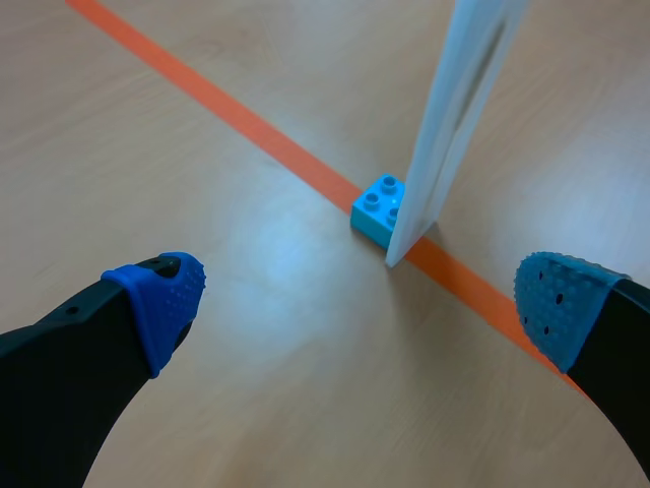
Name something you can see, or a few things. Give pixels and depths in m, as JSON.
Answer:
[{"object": "small glossy blue studded brick", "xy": [378, 208], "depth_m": 0.214}]

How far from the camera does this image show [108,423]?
0.261 feet

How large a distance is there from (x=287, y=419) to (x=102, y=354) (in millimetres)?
119

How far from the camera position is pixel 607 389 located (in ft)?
0.27

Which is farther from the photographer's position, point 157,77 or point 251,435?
point 157,77

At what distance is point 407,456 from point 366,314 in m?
0.07

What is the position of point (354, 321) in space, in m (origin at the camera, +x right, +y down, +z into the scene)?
(0.013, 0.035, 0.200)

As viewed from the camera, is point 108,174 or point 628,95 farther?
point 628,95

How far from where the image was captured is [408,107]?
26.8cm

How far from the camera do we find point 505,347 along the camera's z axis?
0.20m

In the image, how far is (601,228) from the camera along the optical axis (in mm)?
230

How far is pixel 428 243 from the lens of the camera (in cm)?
22.3

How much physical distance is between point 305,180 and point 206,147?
0.07 m

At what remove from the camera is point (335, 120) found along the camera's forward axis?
0.854ft

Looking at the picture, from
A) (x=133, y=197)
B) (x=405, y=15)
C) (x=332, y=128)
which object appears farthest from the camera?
(x=405, y=15)

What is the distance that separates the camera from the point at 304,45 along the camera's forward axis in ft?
0.96

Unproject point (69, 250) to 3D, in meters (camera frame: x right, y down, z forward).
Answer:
(-0.139, -0.001, 0.212)

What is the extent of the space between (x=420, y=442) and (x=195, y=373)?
0.11 meters
